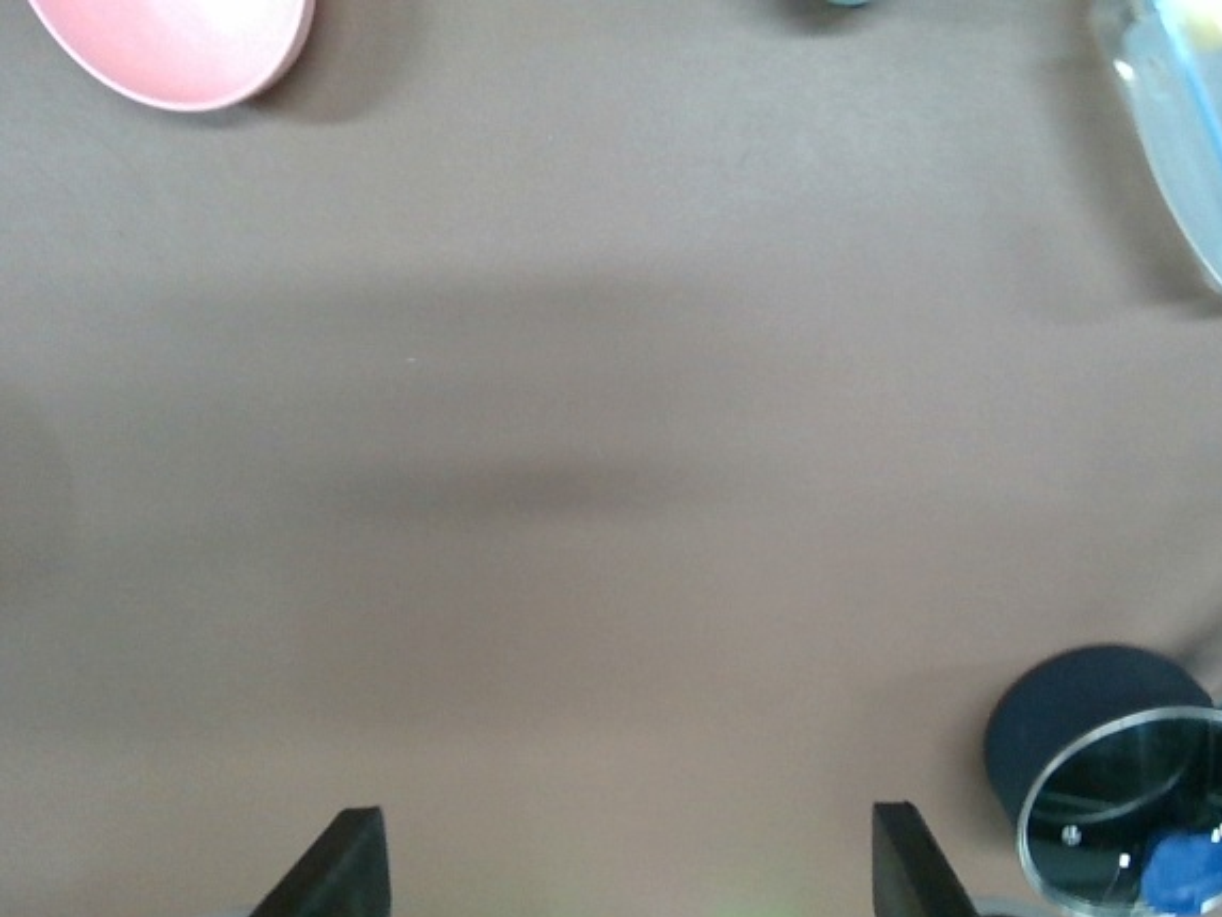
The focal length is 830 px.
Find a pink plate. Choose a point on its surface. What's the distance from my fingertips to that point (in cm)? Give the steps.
Where the fingertips would meet: pixel (633, 815), depth ≈ 16.4 cm
Pink plate: pixel (178, 54), depth ≈ 43.8 cm
Forward = object depth - fingertip depth = 43.8 - 16.4 = 27.4 cm
Right of the fingertips ≈ -26.3 cm
Down from the fingertips ≈ -30.7 cm
Distance = √(forward² + right² + down²) = √(27.4² + (-26.3)² + (-30.7)²) = 48.8 cm
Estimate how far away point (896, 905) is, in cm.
13.1
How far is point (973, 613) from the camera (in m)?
0.569
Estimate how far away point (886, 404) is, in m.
0.518
